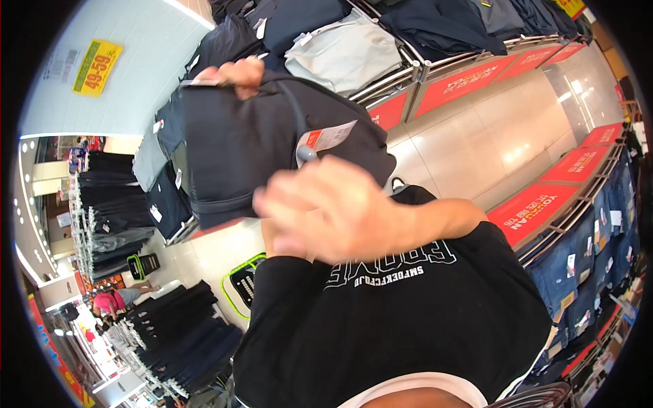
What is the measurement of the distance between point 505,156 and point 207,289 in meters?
3.01

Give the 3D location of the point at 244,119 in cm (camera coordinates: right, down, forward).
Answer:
(-7.8, -7.4, 15.8)

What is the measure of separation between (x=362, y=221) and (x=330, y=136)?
0.13m

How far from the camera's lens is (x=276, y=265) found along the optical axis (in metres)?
0.32

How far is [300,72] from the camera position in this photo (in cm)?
56.7

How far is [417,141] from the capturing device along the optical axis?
1.26 metres

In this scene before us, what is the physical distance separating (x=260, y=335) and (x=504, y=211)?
1291mm

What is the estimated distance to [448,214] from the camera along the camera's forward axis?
249 mm

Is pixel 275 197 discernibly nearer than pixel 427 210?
Yes

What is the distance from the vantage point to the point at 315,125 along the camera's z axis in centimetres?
22.7

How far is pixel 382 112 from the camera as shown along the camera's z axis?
2.746ft

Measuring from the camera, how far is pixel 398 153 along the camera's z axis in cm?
128.5

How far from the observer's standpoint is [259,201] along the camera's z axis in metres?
0.16

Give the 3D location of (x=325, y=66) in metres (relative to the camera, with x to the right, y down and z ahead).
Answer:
(-0.028, -0.424, 0.538)

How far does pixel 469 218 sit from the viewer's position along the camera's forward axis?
10.61 inches

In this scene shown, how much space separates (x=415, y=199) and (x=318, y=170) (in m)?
0.40

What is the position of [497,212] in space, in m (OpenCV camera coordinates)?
(0.946, 0.043, 0.949)

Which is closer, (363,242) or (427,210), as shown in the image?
(363,242)

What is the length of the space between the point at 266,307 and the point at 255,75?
0.936 ft

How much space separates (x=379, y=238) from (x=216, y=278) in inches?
91.76
